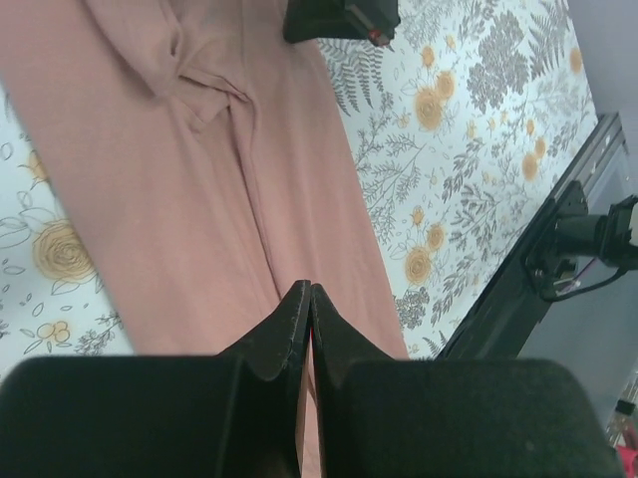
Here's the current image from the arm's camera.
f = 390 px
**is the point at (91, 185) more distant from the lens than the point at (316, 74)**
no

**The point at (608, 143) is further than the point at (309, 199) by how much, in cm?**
approximately 34.3 centimetres

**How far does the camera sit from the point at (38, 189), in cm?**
approximately 23.7 centimetres

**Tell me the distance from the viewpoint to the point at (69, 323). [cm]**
approximately 25.0 centimetres

